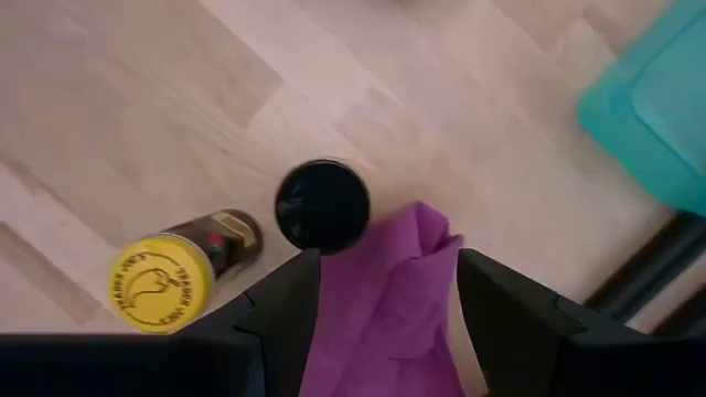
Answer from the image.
left or right: which way does the yellow-lidded jar located at column 160, row 283 go to reach the magenta cloth located at column 397, row 298? right
Which horizontal direction in the frame should the gripper slide to line up with the dark-lidded jar located at column 322, row 206? left
In image coordinates, must the dark-lidded jar located at column 322, row 206 move up or down to reach the yellow-lidded jar located at column 160, row 283? down
